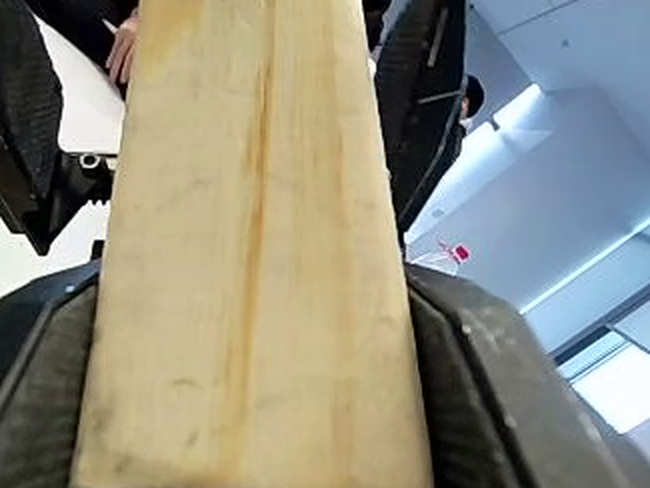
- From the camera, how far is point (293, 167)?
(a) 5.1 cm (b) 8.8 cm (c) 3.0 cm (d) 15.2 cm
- (b) 8.8 cm
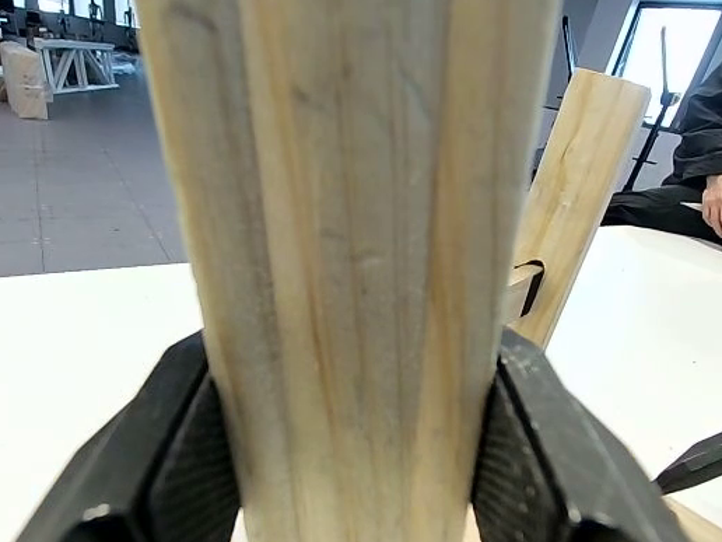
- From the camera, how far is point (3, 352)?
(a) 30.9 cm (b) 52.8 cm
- (a) 30.9 cm
